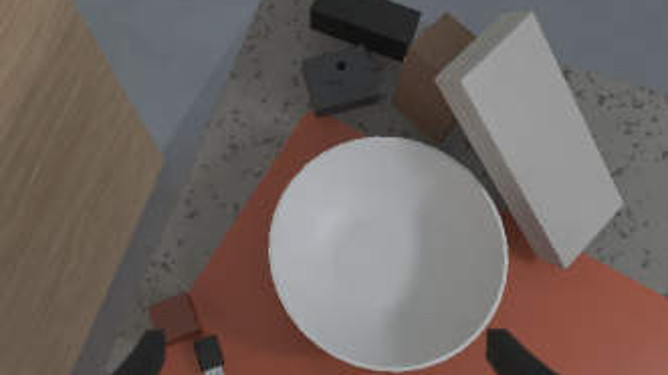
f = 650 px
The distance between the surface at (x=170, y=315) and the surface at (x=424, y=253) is 22.0 cm.
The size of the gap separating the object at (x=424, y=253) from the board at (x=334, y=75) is 6.0 cm.
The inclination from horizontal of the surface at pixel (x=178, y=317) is 1°.
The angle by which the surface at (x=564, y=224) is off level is 40°.
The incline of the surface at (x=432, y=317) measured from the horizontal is 42°.
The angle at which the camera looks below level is 72°.
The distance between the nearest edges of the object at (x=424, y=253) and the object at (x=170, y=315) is 7.2 cm.
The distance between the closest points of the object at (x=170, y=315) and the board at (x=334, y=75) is 19.7 cm.
